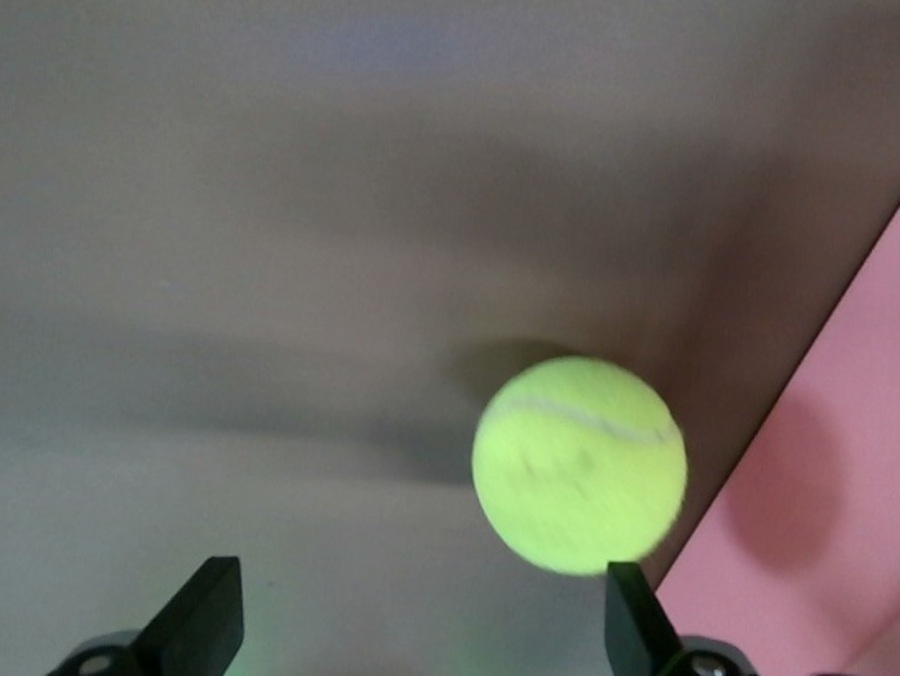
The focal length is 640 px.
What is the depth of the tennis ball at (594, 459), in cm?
19.7
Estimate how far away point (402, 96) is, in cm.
16.1
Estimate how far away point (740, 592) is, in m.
0.24
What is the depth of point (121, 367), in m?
0.20
